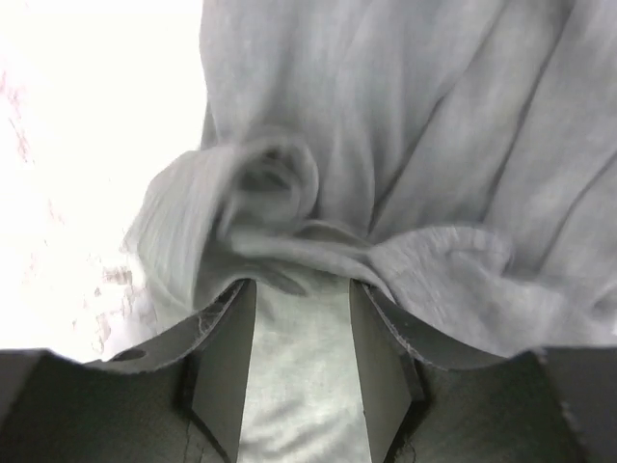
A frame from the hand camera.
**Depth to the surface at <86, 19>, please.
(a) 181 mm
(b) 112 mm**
(a) 181 mm

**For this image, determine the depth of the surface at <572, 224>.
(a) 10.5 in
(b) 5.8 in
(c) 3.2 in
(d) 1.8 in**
(b) 5.8 in

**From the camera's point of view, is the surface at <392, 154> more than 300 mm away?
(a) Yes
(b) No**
(b) No

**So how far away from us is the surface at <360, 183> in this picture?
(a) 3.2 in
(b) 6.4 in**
(b) 6.4 in

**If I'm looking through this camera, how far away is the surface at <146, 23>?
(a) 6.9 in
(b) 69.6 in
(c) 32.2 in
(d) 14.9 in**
(a) 6.9 in

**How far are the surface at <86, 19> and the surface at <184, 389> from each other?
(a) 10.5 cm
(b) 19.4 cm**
(b) 19.4 cm

